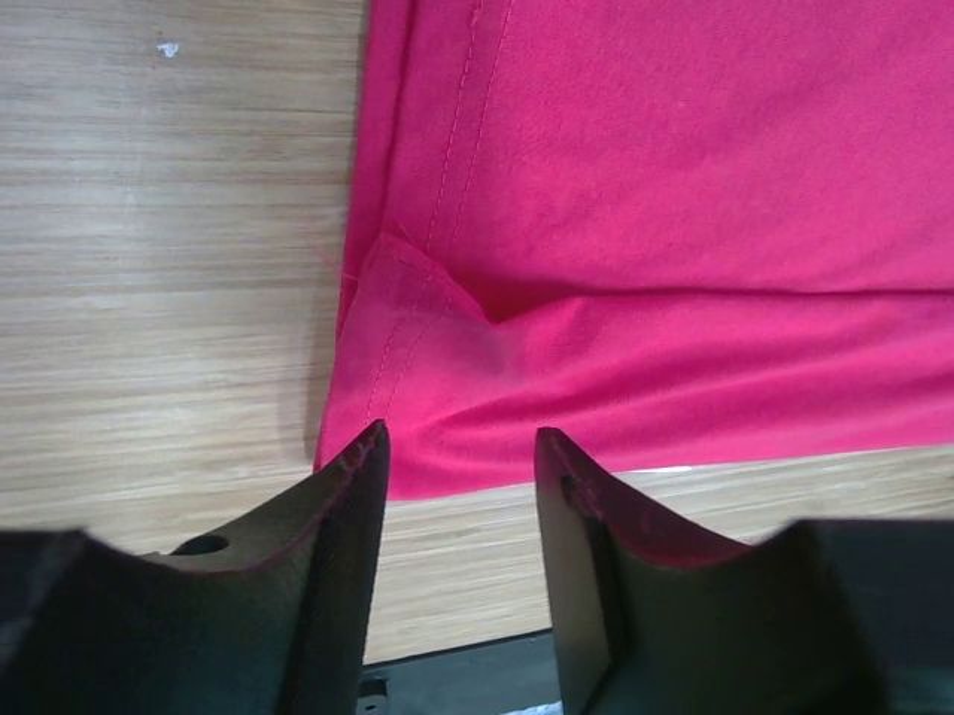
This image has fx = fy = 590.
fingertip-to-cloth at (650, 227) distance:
7.9 cm
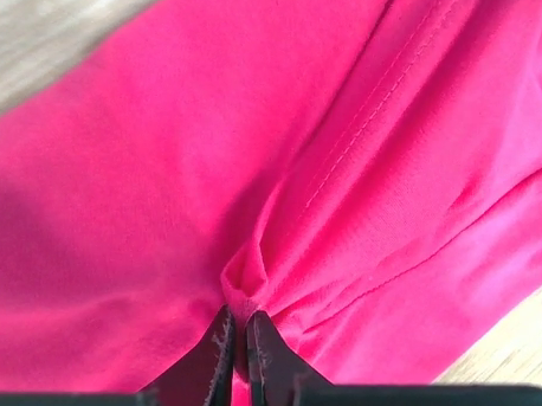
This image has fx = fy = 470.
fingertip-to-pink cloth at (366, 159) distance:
7.2 cm
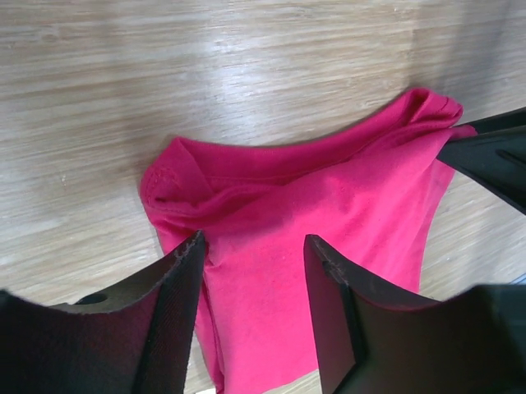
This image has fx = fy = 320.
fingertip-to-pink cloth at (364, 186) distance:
8.1 cm
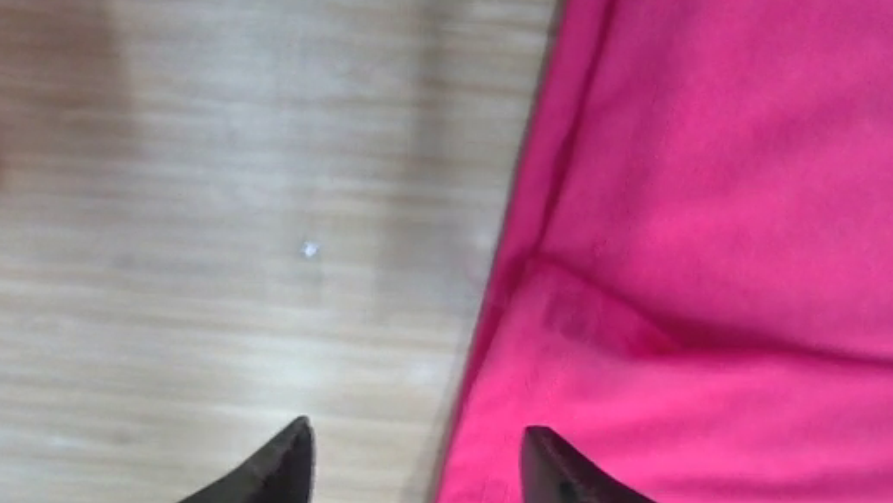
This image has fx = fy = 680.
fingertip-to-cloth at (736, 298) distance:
8.1 cm
